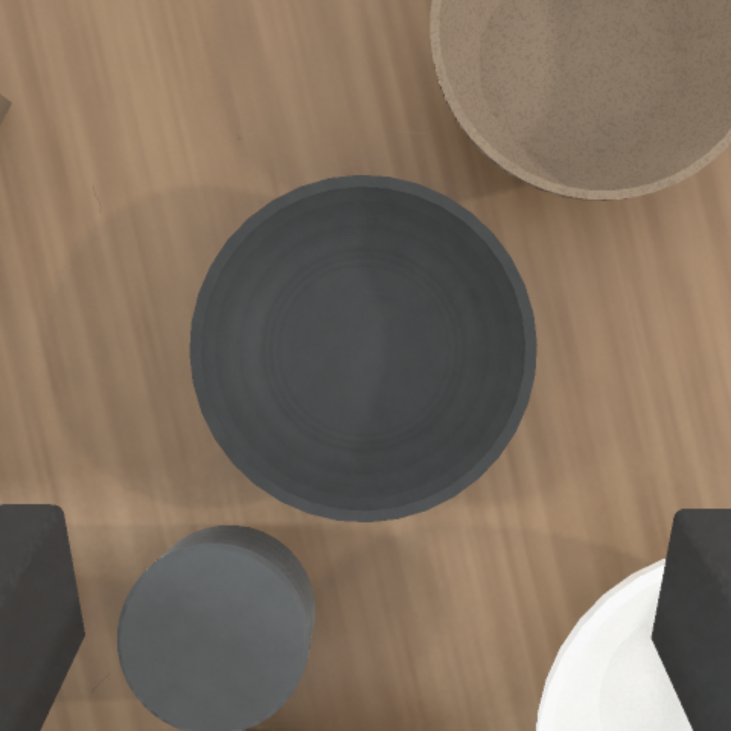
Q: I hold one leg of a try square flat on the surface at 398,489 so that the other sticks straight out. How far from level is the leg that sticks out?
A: 33 deg
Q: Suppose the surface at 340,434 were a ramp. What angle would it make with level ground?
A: 13 deg
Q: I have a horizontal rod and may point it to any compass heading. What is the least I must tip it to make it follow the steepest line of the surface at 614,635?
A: 34 deg
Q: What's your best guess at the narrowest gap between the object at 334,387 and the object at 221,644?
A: 1.4 centimeters
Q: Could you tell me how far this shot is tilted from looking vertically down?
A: 0 deg
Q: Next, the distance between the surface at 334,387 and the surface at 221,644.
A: 7.3 centimeters
